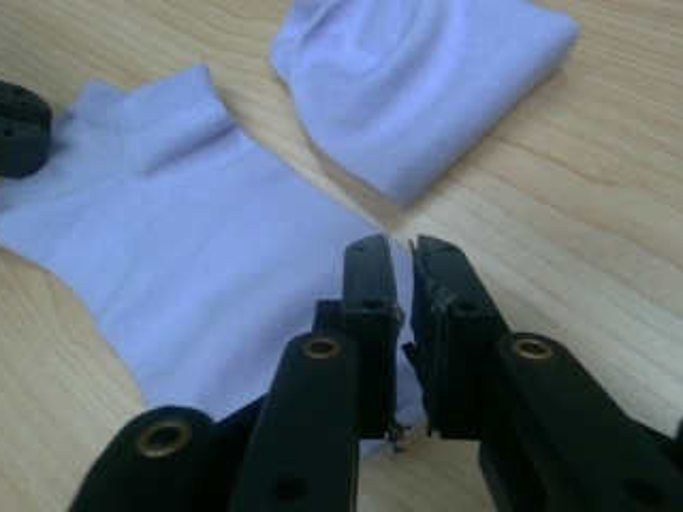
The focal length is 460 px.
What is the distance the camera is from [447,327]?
76mm

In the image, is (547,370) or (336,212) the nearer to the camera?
(547,370)

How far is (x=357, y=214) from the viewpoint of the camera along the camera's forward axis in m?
0.155

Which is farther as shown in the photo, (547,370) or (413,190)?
(413,190)

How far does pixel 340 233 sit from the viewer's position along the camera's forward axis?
15.0cm

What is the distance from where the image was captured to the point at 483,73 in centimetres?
14.5

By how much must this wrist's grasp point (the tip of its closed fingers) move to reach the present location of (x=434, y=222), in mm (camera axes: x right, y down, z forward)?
(18, -19, 37)

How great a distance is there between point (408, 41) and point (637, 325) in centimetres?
11.3

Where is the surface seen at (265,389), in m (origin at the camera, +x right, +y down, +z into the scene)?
(-0.020, 0.035, 0.123)

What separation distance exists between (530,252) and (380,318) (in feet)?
0.272

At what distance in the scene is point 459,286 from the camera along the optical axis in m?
0.081

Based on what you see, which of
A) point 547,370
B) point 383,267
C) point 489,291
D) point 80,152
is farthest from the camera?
point 80,152

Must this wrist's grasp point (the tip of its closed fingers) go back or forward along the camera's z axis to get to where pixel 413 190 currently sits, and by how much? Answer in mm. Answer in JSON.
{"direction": "forward", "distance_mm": 33}

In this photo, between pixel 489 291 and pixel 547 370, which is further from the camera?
pixel 489 291

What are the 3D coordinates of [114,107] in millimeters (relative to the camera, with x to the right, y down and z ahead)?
(-87, -57, 178)

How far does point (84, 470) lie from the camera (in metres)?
0.136

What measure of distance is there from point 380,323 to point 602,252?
95mm

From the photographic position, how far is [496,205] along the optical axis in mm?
148

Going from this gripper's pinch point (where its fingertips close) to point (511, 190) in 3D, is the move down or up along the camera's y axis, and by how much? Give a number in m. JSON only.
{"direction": "up", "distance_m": 0.030}

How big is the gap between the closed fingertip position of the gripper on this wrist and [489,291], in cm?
4.1

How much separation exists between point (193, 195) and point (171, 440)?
11.8cm

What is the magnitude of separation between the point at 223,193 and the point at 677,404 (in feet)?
0.489

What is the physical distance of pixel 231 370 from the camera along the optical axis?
12.5 cm

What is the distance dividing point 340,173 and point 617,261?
3.62 inches

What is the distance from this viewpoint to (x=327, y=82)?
0.163 metres

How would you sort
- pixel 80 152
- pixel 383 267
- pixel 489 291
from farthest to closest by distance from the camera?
pixel 80 152 → pixel 489 291 → pixel 383 267

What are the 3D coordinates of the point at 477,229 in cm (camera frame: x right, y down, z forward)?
(4.3, -0.8, 14.6)
